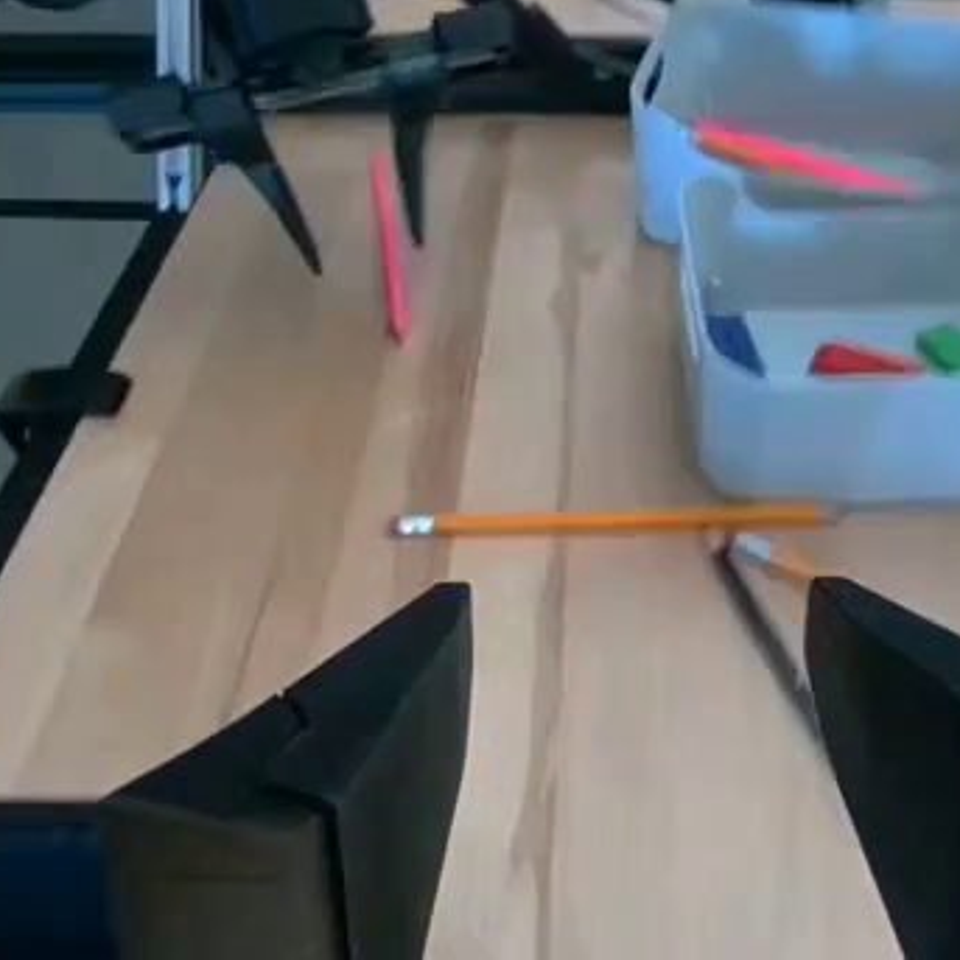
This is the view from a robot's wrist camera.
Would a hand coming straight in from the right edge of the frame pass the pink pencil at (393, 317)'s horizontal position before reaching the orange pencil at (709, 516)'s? no
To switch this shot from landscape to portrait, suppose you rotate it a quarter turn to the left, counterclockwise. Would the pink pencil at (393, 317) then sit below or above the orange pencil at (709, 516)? below
